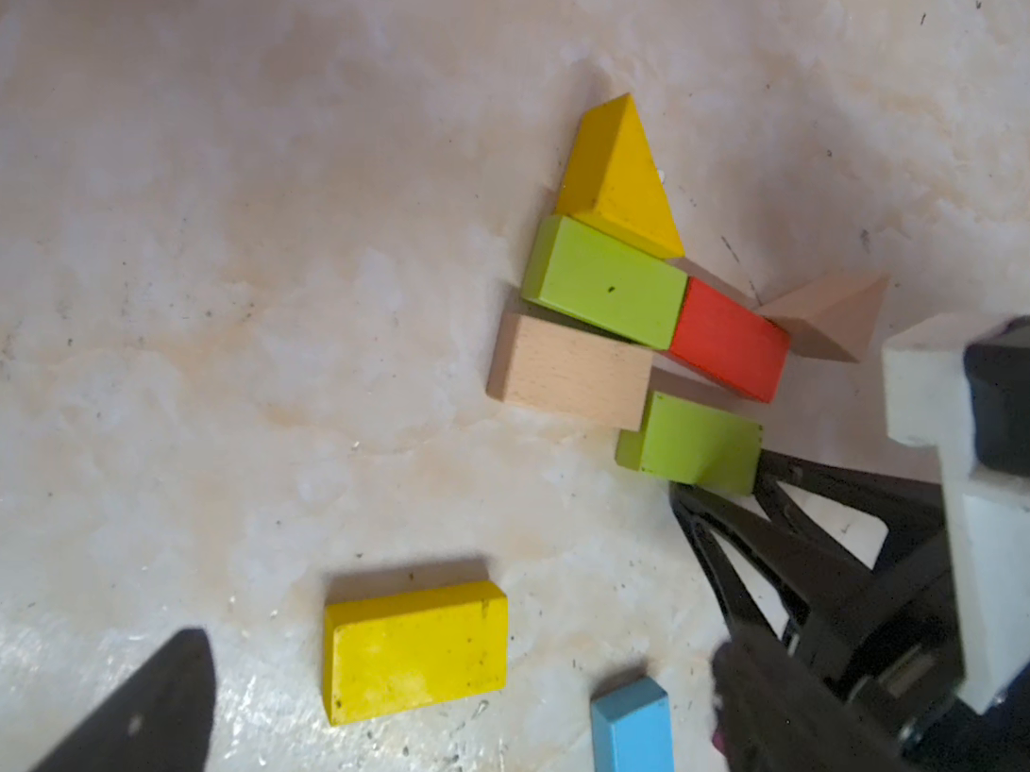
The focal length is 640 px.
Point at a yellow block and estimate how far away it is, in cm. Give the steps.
Location: (419, 648)
Endpoints: (324, 666), (507, 639)
Apparent span = √((507 - 324)² + (666 - 639)²) = 185 px
Actual span ≈ 6.1 cm
Distance from the camera = focal length × actual span / apparent span = 640 × 6.1 / 185 = 21.1 cm
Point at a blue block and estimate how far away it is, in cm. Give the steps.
Location: (632, 771)
Endpoints: (594, 770), (674, 764)
Apparent span = √((674 - 594)² + (770 - 764)²) = 80 px
Actual span ≈ 3.2 cm
Distance from the camera = focal length × actual span / apparent span = 640 × 3.2 / 80 = 25.6 cm
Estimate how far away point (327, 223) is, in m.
0.204
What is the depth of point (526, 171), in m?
0.233
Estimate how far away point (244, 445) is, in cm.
19.6
